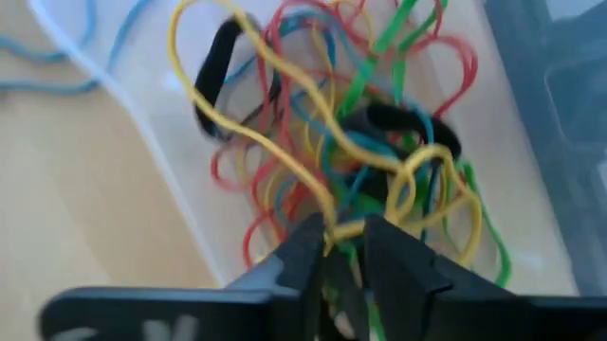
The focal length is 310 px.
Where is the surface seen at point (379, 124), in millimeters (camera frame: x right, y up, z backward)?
(33, 22, -137)

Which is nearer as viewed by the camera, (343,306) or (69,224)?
(343,306)

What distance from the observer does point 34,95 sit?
0.141 metres

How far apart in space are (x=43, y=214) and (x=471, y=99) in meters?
0.218

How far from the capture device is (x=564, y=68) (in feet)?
0.468

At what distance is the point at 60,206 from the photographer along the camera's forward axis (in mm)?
146

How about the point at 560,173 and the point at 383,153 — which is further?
the point at 560,173

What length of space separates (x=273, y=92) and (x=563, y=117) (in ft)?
0.469

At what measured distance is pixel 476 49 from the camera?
0.501 feet

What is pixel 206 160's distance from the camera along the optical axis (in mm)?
149

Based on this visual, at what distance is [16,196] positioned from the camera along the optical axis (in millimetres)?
144

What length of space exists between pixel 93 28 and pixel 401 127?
0.149 metres

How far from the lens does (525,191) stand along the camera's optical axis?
162 mm

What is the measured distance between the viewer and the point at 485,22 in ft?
0.496

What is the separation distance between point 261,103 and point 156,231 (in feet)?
0.267

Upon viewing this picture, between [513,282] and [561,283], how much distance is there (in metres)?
0.029

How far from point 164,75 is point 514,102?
0.174 meters

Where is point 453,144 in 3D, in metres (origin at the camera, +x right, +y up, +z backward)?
(0.068, 0.014, -0.142)

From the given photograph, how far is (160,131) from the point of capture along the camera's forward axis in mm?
146

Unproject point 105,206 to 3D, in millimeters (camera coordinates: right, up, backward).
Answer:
(-97, -16, -147)
